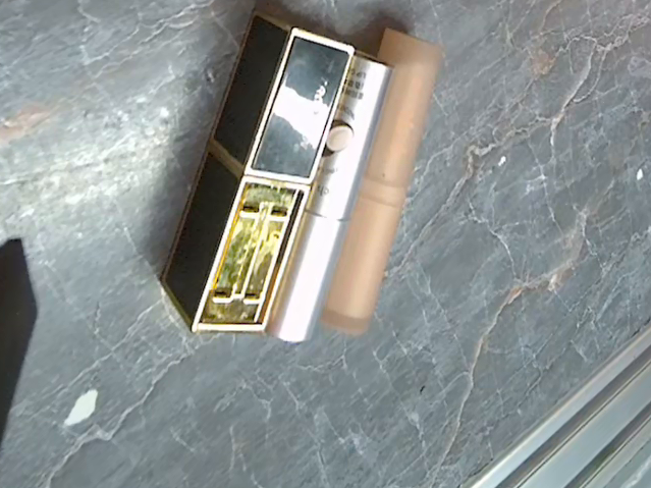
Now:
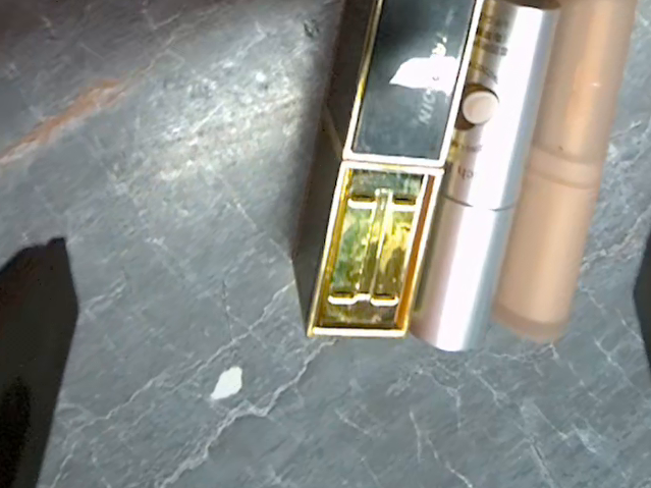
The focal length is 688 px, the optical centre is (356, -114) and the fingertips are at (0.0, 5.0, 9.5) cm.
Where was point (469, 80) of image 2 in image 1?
[334, 117]
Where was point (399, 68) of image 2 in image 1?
[293, 103]
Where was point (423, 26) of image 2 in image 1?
[312, 72]
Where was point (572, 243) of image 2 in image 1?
[381, 255]
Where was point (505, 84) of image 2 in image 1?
[358, 120]
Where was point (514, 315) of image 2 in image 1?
[338, 316]
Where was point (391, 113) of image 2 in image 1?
[283, 138]
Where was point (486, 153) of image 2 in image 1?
[338, 175]
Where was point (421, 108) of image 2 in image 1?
[302, 136]
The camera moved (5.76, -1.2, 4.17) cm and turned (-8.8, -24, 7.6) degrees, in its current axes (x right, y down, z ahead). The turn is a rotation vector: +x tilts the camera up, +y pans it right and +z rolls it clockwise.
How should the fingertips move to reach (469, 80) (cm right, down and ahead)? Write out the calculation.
Match in image 1: (334, 117)
Lens distortion: small
Without the rotation = (334, 117) rotated by (8.8, 24, -7.6) degrees = (657, -1)
Shift in x = 657 - 469 = 188 px
Pixels from centre = 657 - 356 = 301 px
Depth = (focal length * move right - pixels from centre * move ahead) / shift = (688 * 5.76 - 301 * 4.17) / 188 = (3962.88 - 1255.17) / 188 = 2707.71 / 188 = 14.4 cm
Right of the camera ~ 2.4 cm
Down from the camera ~ 3.8 cm
Offset = (right, down, depth) - fingertips = (2.4, 3.8, 14.4) - (0.0, 5.0, 9.5) = (2.4, -1.2, 4.9) cm
If I closed now, would that point be between the fingertips? no
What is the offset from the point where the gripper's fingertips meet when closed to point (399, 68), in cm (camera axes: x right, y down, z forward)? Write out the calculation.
Match in image 1: (293, 103)
Lens distortion: small
Without the rotation = (293, 103) rotated by (8.8, 24, -7.6) degrees = (610, -14)
Shift in x = 610 - 399 = 211 px
Pixels from centre = 610 - 356 = 254 px
Depth = (focal length * move right - pixels from centre * move ahead) / shift = (688 * 5.76 - 254 * 4.17) / 211 = (3962.88 - 1059.18) / 211 = 2903.7 / 211 = 13.8 cm
Right of the camera ~ 0.9 cm
Down from the camera ~ 3.4 cm
Offset = (right, down, depth) - fingertips = (0.9, 3.4, 13.8) - (0.0, 5.0, 9.5) = (0.9, -1.6, 4.3) cm
If I closed now, would that point be between the fingertips? no
